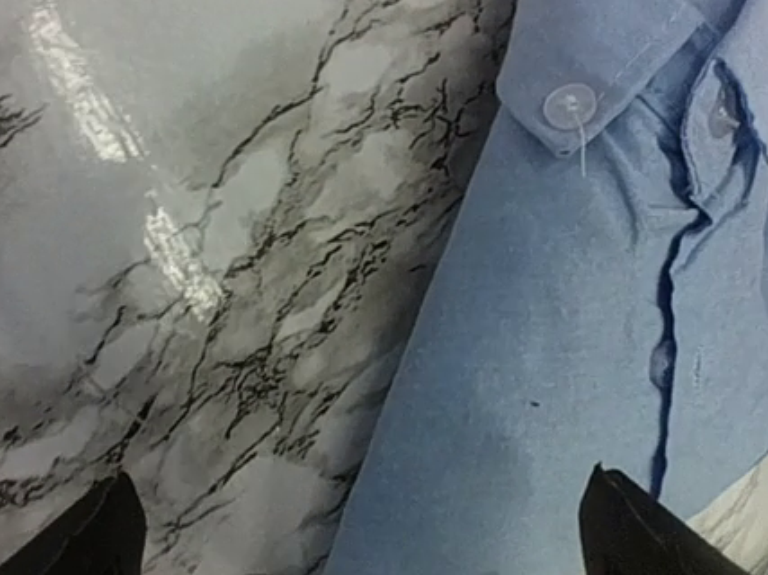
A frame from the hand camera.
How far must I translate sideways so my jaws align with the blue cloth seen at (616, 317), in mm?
Right 55mm.
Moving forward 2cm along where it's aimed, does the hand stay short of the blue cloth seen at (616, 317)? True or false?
True.
